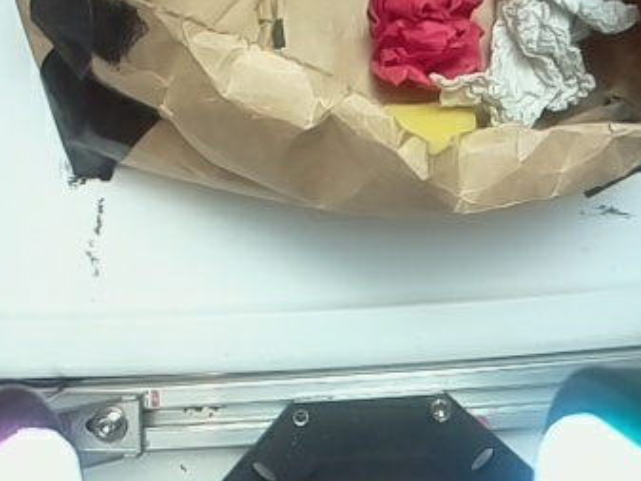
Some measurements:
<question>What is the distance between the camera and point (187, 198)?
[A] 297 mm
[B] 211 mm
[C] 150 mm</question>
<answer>A</answer>
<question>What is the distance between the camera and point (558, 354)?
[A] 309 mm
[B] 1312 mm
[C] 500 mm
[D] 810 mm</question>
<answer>A</answer>
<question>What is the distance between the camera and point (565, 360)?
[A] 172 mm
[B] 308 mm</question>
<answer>B</answer>
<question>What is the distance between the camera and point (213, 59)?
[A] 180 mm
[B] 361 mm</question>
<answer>A</answer>
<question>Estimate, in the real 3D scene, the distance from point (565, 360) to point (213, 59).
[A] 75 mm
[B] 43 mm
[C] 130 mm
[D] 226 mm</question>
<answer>D</answer>
